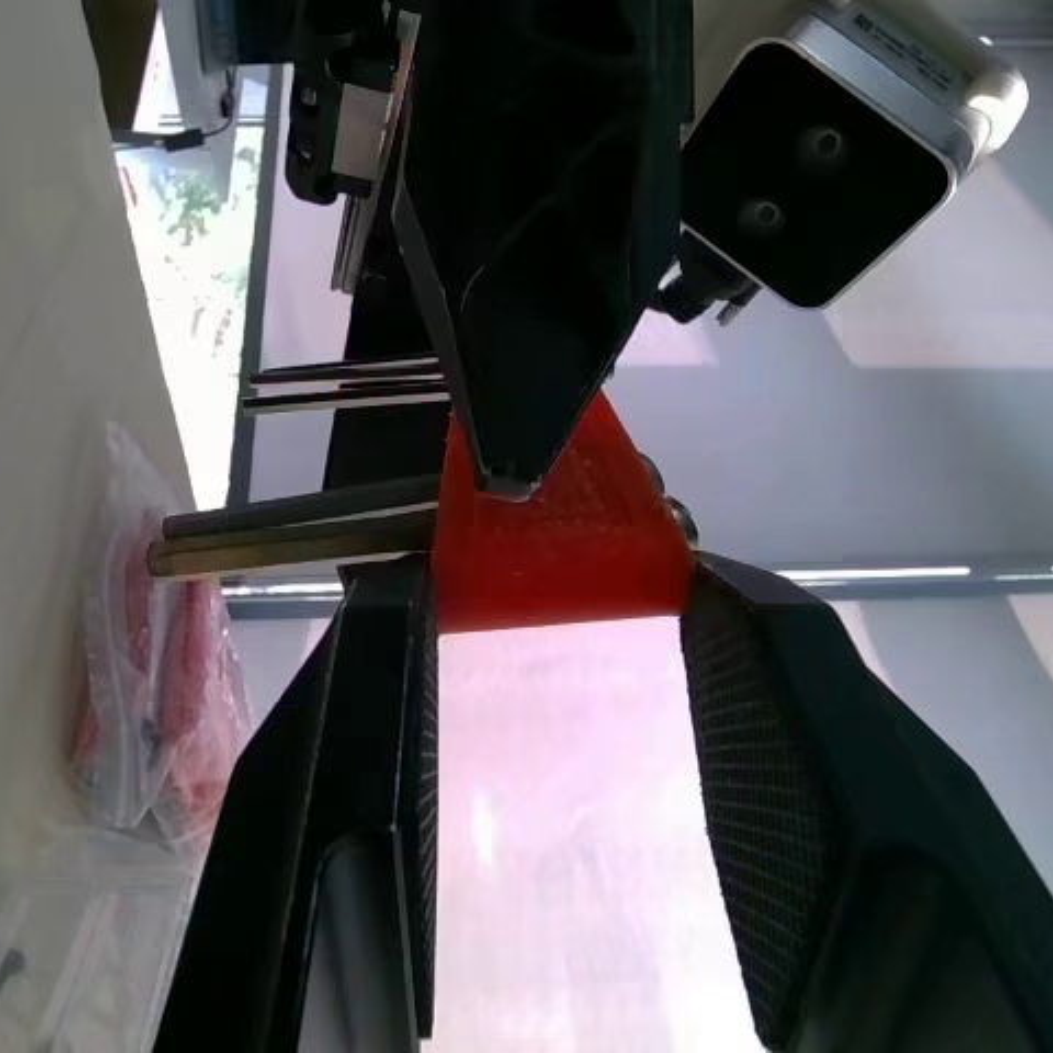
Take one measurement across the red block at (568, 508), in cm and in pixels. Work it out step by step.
True size ≈ 2.7 cm
Edge pixels: (438, 519), (667, 501)
Apparent size = √((667 - 438)² + (519 - 501)²) = 230 px
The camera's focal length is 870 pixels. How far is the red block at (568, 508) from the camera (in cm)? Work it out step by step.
Distance from the camera = focal length × true size / apparent size = 870 × 2.7 / 230 = 10.2 cm
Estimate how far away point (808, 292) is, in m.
0.16
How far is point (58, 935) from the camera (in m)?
0.39
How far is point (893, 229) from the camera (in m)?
0.14
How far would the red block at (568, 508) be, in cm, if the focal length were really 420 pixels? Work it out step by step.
Distance from the camera = focal length × true size / apparent size = 420 × 2.7 / 230 = 4.9 cm
